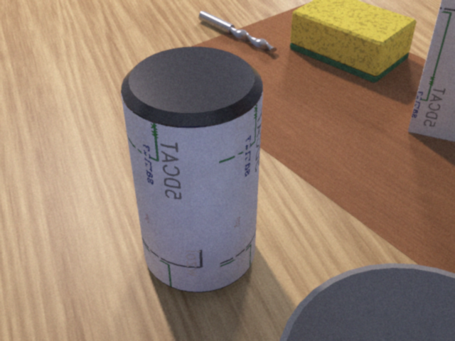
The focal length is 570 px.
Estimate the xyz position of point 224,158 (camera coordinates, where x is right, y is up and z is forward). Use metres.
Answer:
(-0.001, 0.006, 0.256)

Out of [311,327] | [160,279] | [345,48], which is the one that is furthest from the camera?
[345,48]

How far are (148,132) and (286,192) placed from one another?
15.5 cm

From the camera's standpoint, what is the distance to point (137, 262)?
0.336 metres

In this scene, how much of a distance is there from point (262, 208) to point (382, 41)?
190 mm

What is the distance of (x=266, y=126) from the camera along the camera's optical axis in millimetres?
438

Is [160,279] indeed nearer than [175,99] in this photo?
No

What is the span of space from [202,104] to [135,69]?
44 mm

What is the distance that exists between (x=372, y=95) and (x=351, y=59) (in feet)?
0.130

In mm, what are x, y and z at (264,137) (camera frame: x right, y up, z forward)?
(28, 25, 427)

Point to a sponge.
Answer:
(352, 36)

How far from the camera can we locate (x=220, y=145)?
0.250 m

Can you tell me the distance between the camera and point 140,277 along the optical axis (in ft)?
1.073

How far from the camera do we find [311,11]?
0.504m

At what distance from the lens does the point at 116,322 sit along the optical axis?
11.98 inches

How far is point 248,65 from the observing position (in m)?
0.270

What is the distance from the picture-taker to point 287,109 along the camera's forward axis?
17.94 inches

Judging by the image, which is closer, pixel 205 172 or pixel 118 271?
pixel 205 172
